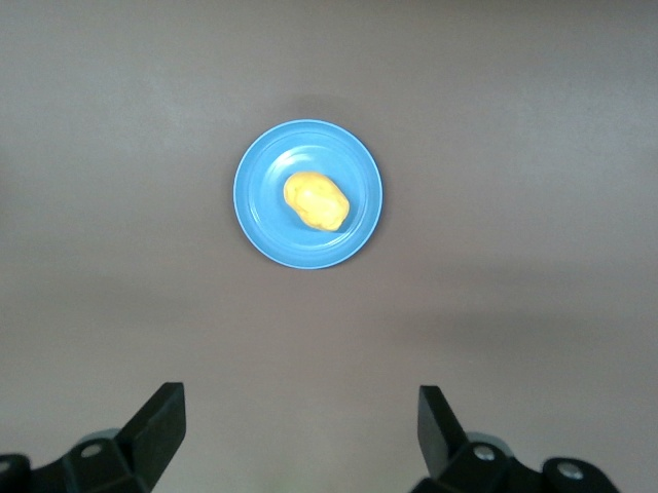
How far is the plate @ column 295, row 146 from my fingertips? In cm, please. Roughly 41.9 cm
